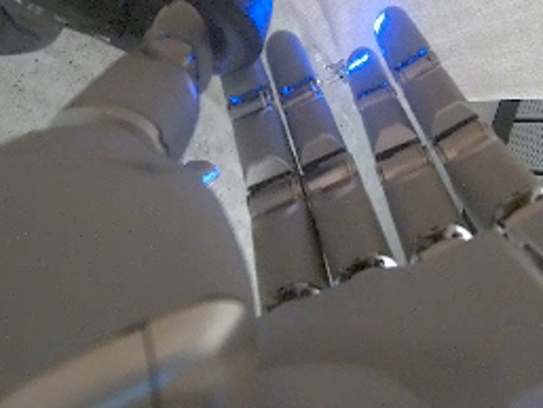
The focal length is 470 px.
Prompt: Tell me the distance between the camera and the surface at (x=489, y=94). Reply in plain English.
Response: From the viewpoint of this photo, the surface at (x=489, y=94) is 712 mm away.

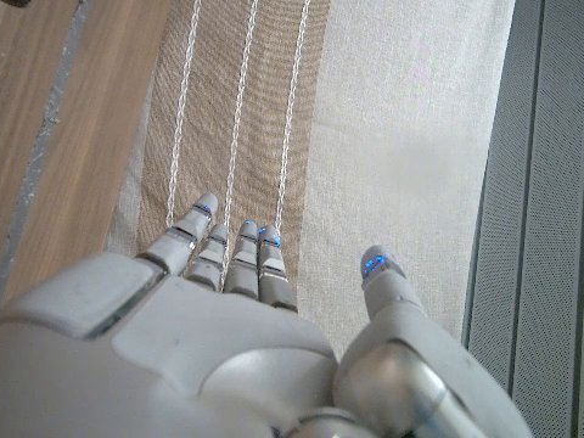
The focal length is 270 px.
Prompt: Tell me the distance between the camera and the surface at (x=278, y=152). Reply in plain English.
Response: From the viewpoint of this photo, the surface at (x=278, y=152) is 563 mm away.

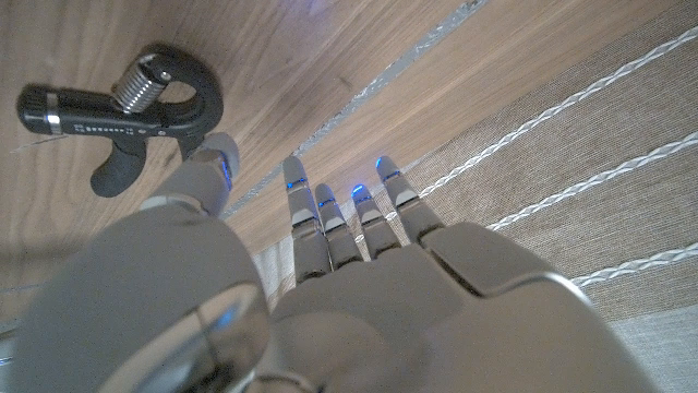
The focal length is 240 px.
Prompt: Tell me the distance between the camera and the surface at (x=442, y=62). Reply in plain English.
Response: From the viewpoint of this photo, the surface at (x=442, y=62) is 247 mm away.

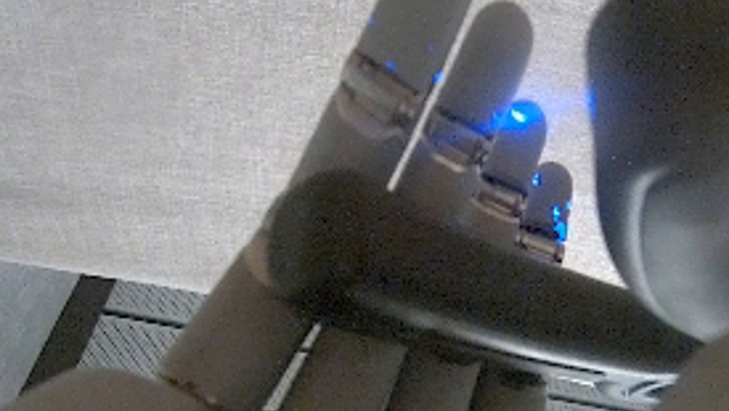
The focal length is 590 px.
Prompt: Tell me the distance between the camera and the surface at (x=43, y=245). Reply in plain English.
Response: From the viewpoint of this photo, the surface at (x=43, y=245) is 698 mm away.

